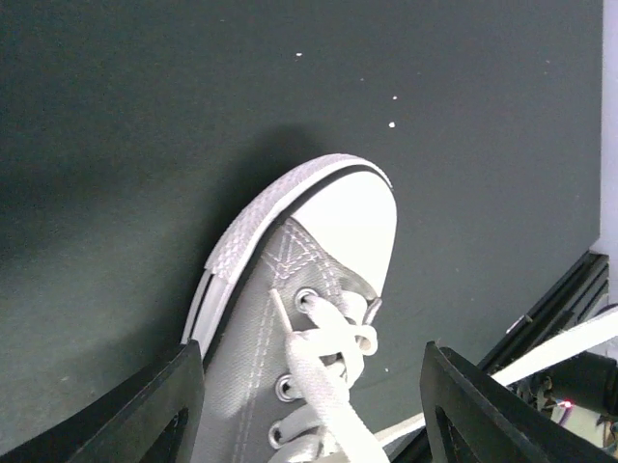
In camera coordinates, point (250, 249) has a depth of 14.4 centimetres.
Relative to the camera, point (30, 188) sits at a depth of 12.3 centimetres.
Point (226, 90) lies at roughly 16.5 centimetres from the camera.
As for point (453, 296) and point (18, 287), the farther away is point (453, 296).
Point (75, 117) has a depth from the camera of 13.0 centimetres.
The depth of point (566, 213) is 48.1 centimetres.
